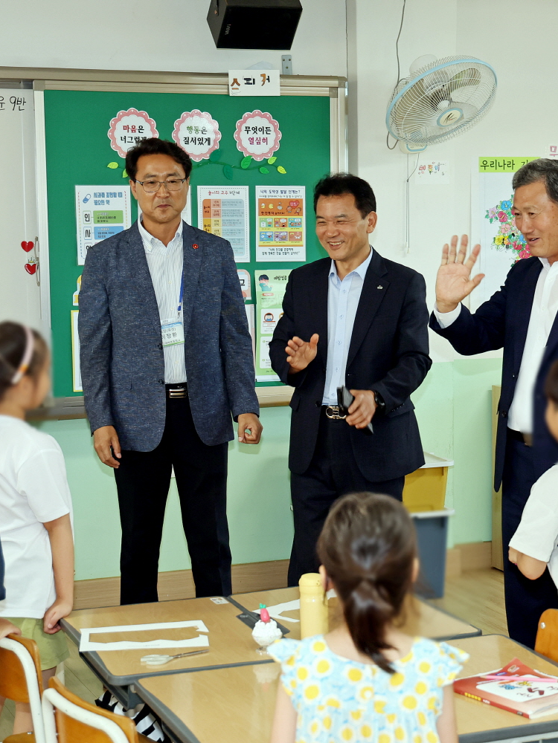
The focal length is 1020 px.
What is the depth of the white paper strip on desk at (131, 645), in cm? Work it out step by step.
Edges: (80, 637), (208, 632)
Real size ≈ 26.2 cm
Size in the image = sqrt((208 - 80)^2 + (637 - 632)^2) = 128 px
Depth = focal length * real size / size in the image = 1020 * 26.2 / 128 = 208.8 cm
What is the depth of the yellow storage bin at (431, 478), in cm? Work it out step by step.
Edges: (428, 452), (415, 512)
Real size ≈ 24.5 cm
Size in the image = sqrt((428 - 415)^2 + (512 - 452)^2) = 61 px
Depth = focal length * real size / size in the image = 1020 * 24.5 / 61 = 409.7 cm
